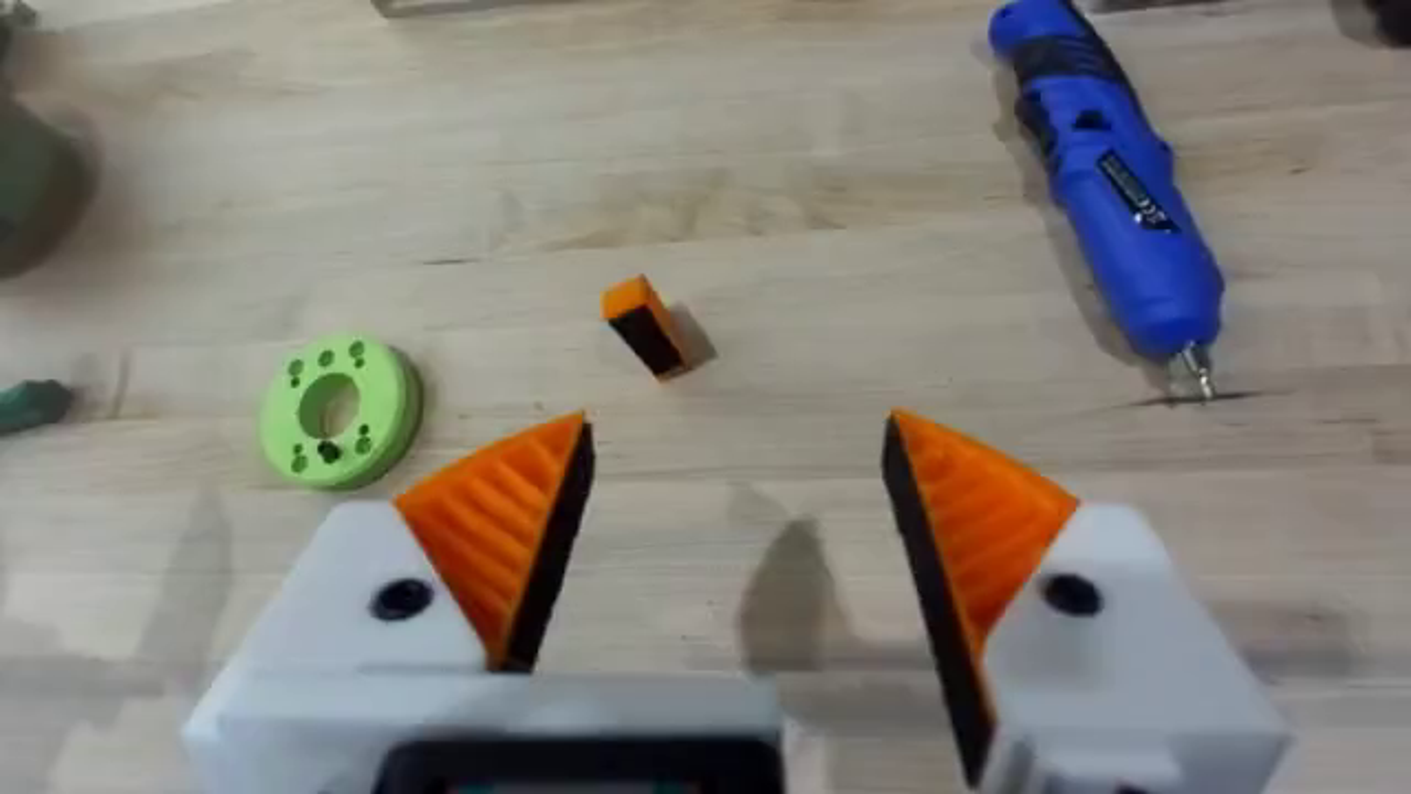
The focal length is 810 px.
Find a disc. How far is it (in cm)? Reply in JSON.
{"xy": [338, 406], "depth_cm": 46.1}
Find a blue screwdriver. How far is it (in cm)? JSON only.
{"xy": [1103, 181], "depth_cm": 37.2}
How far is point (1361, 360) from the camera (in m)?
0.364
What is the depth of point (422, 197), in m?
0.499
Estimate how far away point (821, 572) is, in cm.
38.3
